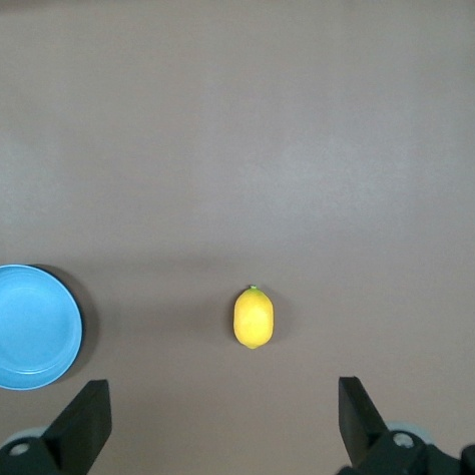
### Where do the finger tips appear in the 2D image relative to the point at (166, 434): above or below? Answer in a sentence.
In the 2D image, the finger tips are above the point at (166, 434).

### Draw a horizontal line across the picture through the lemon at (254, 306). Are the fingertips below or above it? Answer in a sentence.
In the picture, the fingertips are below the lemon at (254, 306).

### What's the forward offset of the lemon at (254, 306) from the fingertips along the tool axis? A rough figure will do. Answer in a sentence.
Along the tool axis, the lemon at (254, 306) sits beyond the tool tip by 15in.

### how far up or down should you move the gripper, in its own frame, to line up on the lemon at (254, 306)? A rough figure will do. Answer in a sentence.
The gripper's vertical error to the lemon at (254, 306), expressed in its own frame, is 3in down.

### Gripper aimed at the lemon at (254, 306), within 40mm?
No

